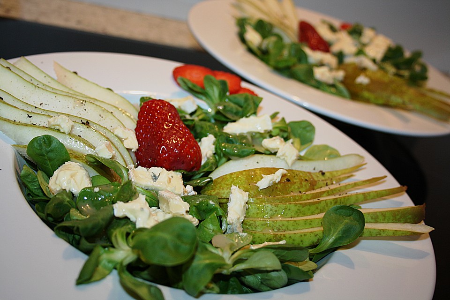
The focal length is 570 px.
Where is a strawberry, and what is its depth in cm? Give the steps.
Pixel: (165, 138)
Opposite edges: (142, 104), (187, 170)
Span in pixels = sqrt((187 - 142)^2 + (170 - 104)^2) = 80 px
Actual span ≈ 4.2 cm
Distance = focal length * actual span / span in pixels = 570 * 4.2 / 80 = 29.9 cm
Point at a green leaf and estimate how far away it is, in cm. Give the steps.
Pixel: (166, 242)
Opposite edges: (131, 247), (196, 237)
Span in pixels = sqrt((196 - 131)^2 + (247 - 237)^2) = 66 px
Actual span ≈ 2.6 cm
Distance = focal length * actual span / span in pixels = 570 * 2.6 / 66 = 22.5 cm
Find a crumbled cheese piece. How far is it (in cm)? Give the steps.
Pixel: (157, 179)
Opposite edges: (128, 172), (183, 185)
Span in pixels = sqrt((183 - 128)^2 + (185 - 172)^2) = 57 px
Actual span ≈ 2.8 cm
Distance = focal length * actual span / span in pixels = 570 * 2.8 / 57 = 28.0 cm
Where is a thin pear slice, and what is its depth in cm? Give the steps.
Pixel: (317, 233)
Opposite edges: (244, 231), (432, 228)
Span in pixels = sqrt((432 - 244)^2 + (231 - 228)^2) = 188 px
Actual span ≈ 9.1 cm
Distance = focal length * actual span / span in pixels = 570 * 9.1 / 188 = 27.6 cm
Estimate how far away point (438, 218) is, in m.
0.383
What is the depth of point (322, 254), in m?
0.285
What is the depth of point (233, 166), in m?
0.316
